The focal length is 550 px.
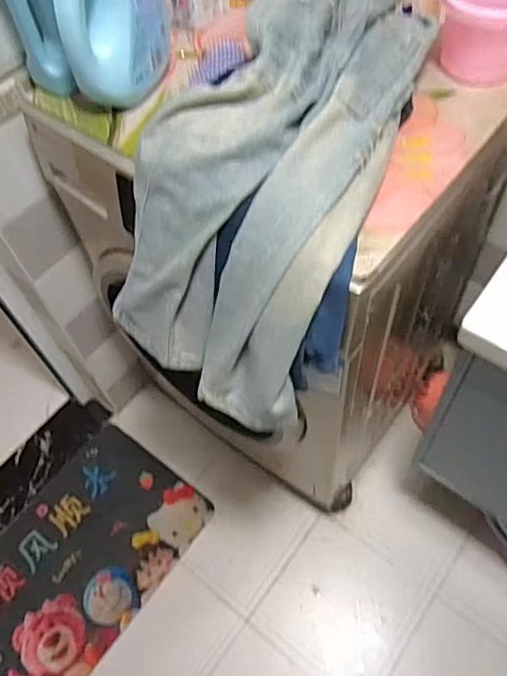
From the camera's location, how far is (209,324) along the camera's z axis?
701mm

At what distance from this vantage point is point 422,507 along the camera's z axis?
1.339 meters

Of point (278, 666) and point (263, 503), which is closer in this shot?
point (278, 666)

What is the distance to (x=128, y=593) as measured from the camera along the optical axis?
1308 millimetres

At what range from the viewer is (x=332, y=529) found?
1.341 m

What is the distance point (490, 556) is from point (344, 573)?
1.091 feet

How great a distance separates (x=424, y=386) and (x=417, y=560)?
414mm

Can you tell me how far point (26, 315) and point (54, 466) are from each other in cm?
47.8

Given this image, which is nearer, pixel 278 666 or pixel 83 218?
pixel 83 218

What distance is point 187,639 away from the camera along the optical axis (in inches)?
49.39

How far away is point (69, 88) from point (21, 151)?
0.154 meters

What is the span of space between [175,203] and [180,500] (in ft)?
3.180

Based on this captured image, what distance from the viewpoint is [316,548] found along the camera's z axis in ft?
4.353

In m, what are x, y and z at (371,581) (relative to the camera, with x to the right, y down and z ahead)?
(0.273, 0.561, 1.290)

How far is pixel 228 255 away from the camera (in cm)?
62.5

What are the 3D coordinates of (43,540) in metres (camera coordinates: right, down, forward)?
(-0.525, 0.506, 1.389)

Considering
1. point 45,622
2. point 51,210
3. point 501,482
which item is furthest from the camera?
point 45,622

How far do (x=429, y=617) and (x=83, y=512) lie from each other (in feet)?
2.827

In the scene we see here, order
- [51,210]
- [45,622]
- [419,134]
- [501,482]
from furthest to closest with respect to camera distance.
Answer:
[45,622]
[501,482]
[51,210]
[419,134]

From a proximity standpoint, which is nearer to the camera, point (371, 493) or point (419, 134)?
point (419, 134)

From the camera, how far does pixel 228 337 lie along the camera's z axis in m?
0.655

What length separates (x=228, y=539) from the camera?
1.346 metres

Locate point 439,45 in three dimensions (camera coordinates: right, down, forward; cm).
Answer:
(26.9, -42.2, 78.1)
